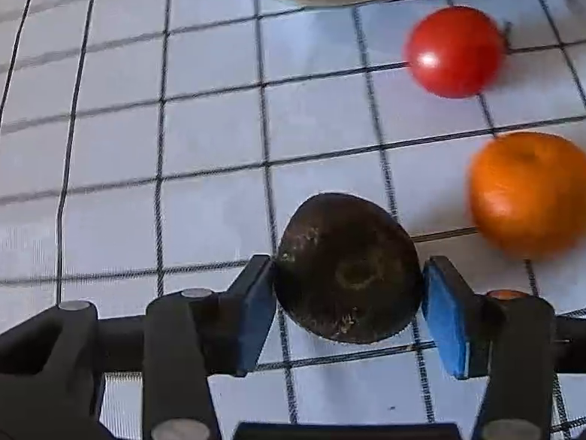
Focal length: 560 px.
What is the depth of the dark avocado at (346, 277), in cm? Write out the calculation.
Actual span: about 3.8 cm
Edges: (318, 335), (381, 209)
Span in pixels = sqrt((381 - 318)^2 + (335 - 209)^2) = 141 px
Depth = focal length * actual span / span in pixels = 560 * 3.8 / 141 = 15.1 cm
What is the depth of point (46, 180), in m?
0.202
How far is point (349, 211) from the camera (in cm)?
15.0
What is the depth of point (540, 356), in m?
0.078
